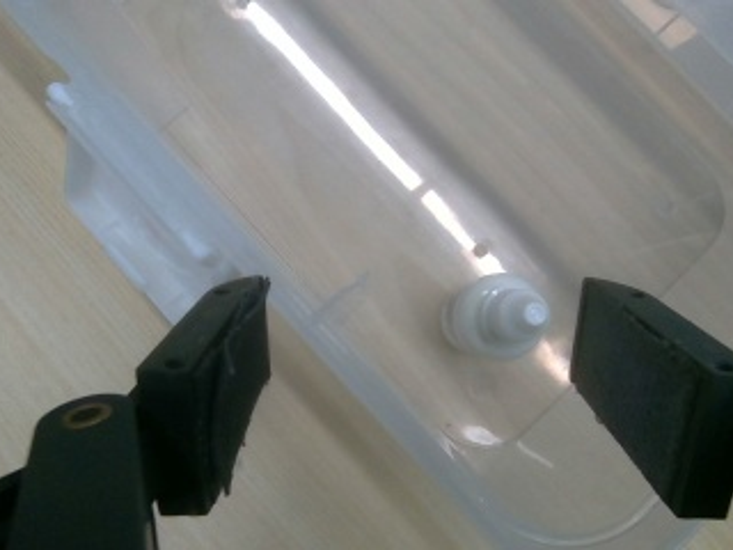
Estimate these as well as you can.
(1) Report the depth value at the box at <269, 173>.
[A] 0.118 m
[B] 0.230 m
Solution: [B] 0.230 m
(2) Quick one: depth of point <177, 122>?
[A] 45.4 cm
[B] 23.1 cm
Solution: [B] 23.1 cm
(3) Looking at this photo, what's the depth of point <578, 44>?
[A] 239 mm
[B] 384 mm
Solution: [A] 239 mm
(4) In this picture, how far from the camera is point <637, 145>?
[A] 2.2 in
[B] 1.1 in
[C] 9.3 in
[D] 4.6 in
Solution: [C] 9.3 in
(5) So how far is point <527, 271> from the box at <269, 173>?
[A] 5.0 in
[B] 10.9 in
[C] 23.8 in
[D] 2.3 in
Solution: [A] 5.0 in
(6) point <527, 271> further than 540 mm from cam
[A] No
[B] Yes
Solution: [A] No
